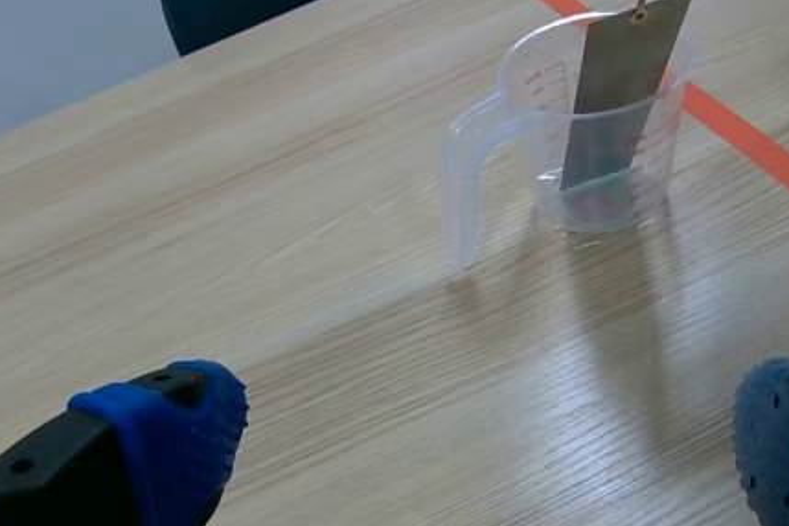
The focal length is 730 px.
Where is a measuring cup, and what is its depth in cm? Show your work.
Position in the image: (596, 166)
Endpoints: (444, 159), (681, 101)
Apparent span = √((681 - 444)² + (159 - 101)²) = 244 px
Real span ≈ 11.5 cm
Depth = focal length · real span / apparent span = 730 · 11.5 / 244 = 34.4 cm
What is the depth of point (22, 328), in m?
0.45
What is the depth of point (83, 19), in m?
0.87
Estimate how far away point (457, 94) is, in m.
0.51
